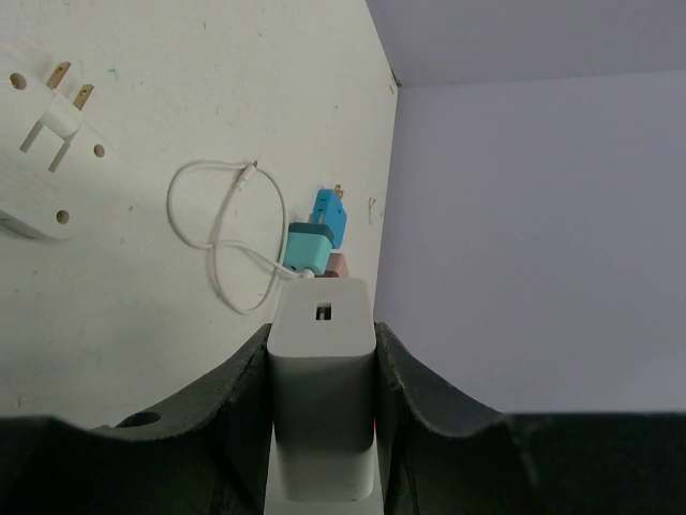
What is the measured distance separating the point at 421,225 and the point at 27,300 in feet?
2.281

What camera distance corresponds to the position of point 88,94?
192 millimetres

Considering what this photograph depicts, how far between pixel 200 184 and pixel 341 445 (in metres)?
0.215

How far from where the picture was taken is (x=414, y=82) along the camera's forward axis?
83.5 cm

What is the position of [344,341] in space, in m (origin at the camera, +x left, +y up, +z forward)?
(0.001, -0.023, 0.120)

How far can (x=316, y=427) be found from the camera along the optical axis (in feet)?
0.408

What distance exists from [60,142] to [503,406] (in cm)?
73.3

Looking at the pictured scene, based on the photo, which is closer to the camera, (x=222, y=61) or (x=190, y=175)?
(x=190, y=175)

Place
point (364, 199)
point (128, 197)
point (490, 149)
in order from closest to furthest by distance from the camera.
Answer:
point (128, 197) < point (364, 199) < point (490, 149)

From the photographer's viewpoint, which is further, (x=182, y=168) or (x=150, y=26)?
(x=182, y=168)

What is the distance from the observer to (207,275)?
29.9cm

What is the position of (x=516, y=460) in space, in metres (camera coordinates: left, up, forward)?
(-0.013, -0.016, 0.033)

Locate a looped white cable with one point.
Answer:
(220, 241)

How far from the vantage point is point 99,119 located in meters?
0.208

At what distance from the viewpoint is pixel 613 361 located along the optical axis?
0.681 metres

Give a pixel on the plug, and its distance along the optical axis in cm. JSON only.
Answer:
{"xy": [322, 402], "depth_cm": 12.0}

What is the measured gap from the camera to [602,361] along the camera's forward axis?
2.248 feet

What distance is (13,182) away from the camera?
15.8 centimetres

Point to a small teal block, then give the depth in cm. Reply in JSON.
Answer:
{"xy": [311, 247], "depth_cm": 39.4}

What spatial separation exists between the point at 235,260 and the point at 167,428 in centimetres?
27.0
